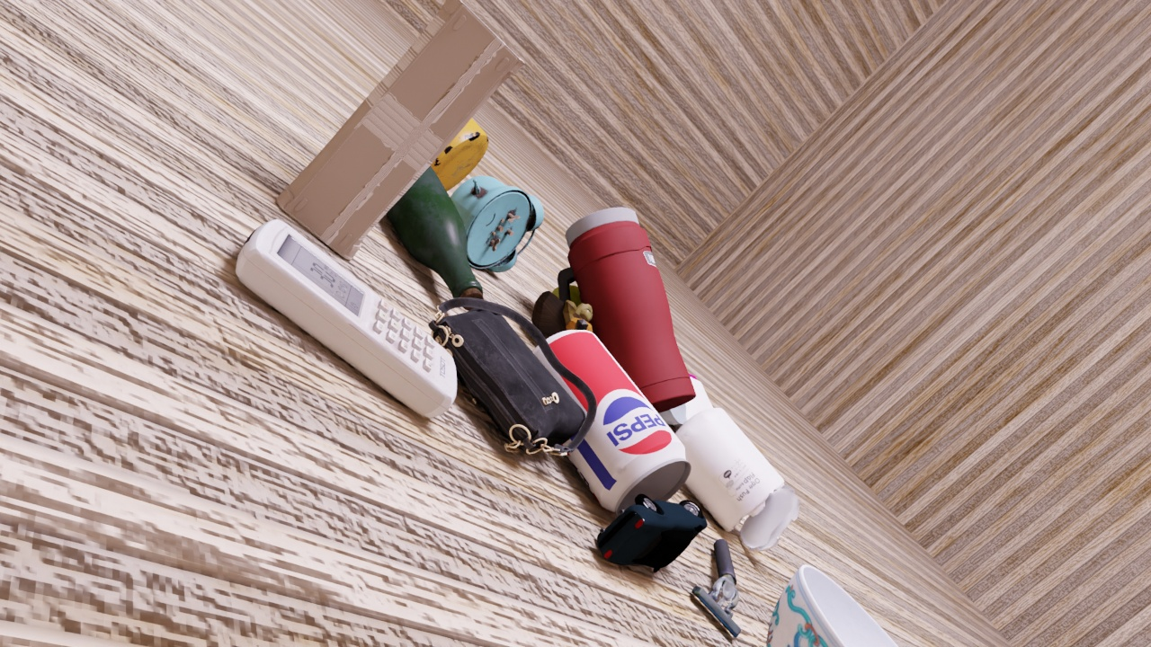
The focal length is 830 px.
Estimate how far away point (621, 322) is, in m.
0.779
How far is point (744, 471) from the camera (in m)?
0.746
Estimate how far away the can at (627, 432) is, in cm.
59.3
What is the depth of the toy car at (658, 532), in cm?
53.3
